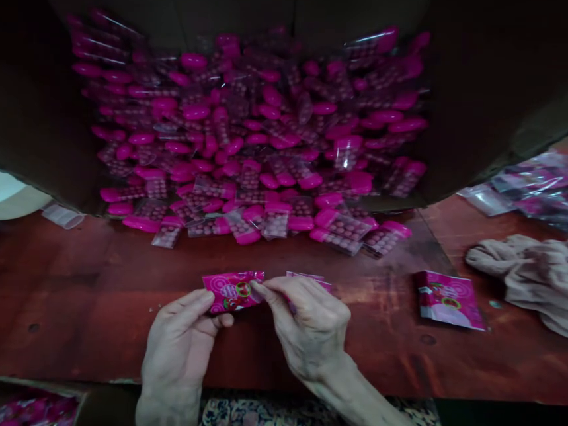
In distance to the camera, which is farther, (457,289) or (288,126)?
(288,126)

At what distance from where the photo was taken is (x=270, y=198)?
32.4 cm

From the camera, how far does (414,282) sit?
1.014 feet

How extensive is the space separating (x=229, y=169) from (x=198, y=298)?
0.26 m

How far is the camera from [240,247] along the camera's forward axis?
0.31 metres

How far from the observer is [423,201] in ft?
1.20

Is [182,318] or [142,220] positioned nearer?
[182,318]

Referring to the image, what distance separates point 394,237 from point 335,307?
0.20 meters

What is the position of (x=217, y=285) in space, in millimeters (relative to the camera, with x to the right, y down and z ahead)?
(-70, 103, 210)

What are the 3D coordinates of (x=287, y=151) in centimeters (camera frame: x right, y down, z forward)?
(0.2, -14.2, 37.7)

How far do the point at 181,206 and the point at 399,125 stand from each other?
1.176ft

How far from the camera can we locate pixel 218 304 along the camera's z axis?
0.21 meters

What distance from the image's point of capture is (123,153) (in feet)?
0.95

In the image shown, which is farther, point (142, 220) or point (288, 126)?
point (288, 126)

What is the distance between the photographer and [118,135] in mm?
285

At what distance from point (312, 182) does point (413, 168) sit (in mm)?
139

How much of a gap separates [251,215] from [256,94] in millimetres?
260

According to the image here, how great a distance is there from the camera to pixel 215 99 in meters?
0.31

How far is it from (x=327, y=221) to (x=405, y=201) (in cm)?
13.9

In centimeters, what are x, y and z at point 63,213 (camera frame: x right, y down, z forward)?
(-39.5, 0.1, 29.9)

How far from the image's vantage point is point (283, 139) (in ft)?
1.13
